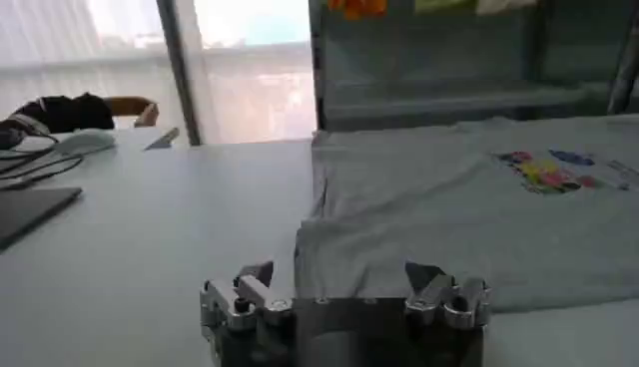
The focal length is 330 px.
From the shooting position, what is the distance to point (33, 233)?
0.375m

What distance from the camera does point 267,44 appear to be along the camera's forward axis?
1618 mm

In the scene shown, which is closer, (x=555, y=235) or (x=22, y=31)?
(x=555, y=235)

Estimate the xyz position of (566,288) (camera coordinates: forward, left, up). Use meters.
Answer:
(0.239, -0.180, -0.074)

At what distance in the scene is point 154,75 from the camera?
1.713 meters

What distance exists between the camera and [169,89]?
1739 millimetres

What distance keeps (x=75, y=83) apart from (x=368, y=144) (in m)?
1.868

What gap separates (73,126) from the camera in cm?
147.8

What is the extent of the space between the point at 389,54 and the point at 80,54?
61.31 inches

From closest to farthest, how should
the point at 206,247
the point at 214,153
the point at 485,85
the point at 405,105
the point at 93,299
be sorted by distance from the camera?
the point at 93,299 → the point at 206,247 → the point at 214,153 → the point at 405,105 → the point at 485,85

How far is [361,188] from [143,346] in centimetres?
28.2

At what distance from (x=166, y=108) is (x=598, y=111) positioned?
6.287 ft

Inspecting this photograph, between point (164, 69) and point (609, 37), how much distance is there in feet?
6.112

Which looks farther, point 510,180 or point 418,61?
point 418,61

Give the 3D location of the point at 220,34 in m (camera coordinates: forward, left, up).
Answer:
(1.611, 0.494, 0.755)

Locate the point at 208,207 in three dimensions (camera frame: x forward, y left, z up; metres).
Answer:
(0.401, 0.137, -0.025)

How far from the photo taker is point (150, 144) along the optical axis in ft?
2.247

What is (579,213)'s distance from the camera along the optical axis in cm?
32.8

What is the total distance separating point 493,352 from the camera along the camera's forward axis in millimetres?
199

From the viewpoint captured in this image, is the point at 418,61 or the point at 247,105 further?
the point at 247,105

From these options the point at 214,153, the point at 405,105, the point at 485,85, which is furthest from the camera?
the point at 485,85

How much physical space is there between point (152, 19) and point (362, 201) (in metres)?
1.721

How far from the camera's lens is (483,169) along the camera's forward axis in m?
0.445
